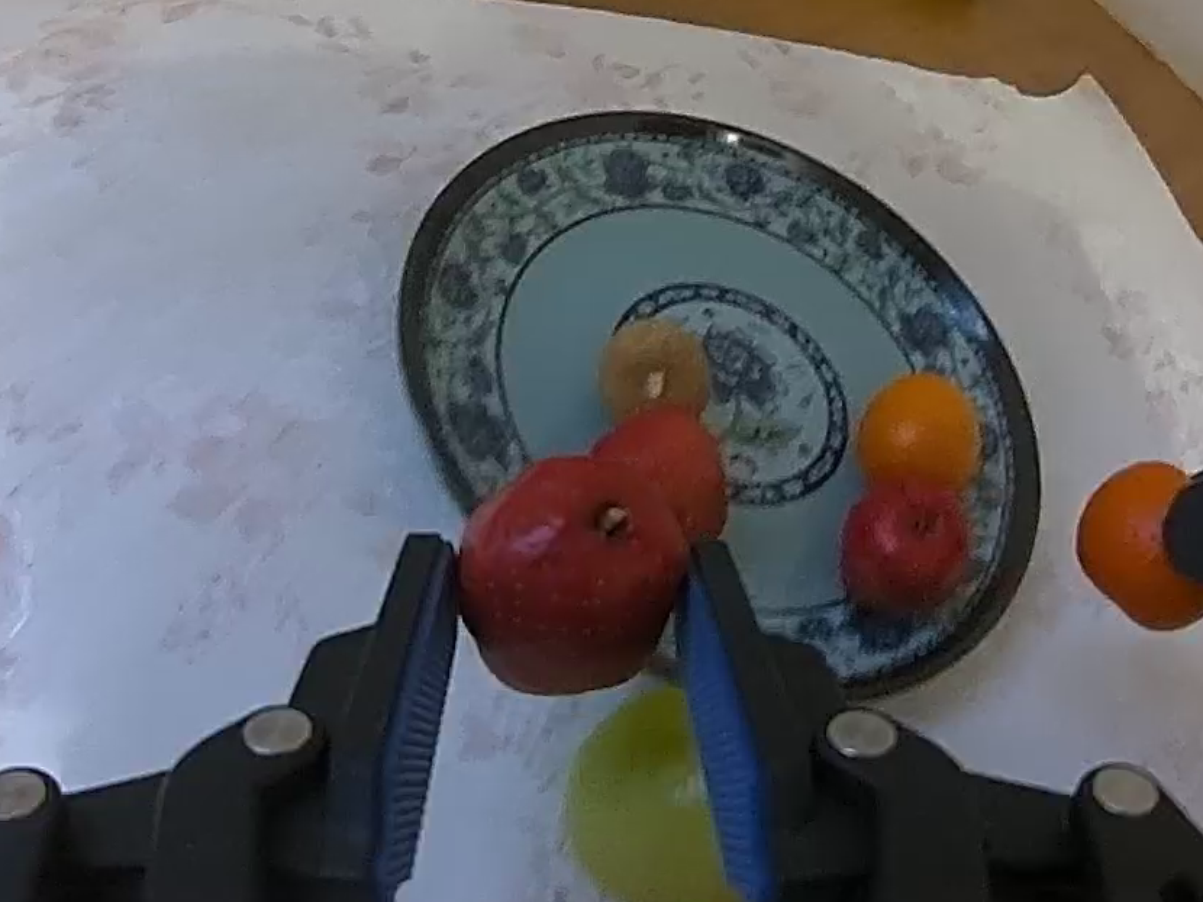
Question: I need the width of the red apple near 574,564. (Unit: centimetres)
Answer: 2.9 centimetres

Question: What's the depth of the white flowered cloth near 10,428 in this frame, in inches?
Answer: 6.7 inches

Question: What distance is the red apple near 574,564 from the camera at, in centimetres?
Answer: 10.7 centimetres

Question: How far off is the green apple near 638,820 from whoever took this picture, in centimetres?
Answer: 12.8 centimetres

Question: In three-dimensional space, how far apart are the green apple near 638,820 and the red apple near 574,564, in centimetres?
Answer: 5.4 centimetres

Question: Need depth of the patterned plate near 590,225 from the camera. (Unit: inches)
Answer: 9.7 inches

